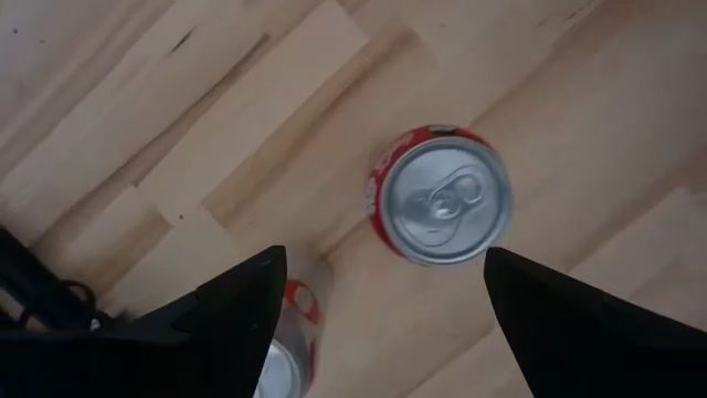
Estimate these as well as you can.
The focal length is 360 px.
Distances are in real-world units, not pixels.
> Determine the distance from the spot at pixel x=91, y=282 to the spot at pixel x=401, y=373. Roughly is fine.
Approximately 26 centimeters
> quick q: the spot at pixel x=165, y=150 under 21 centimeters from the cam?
No
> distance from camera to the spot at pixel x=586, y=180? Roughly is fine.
Approximately 27 centimeters
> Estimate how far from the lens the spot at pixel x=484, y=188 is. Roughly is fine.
Approximately 15 centimeters
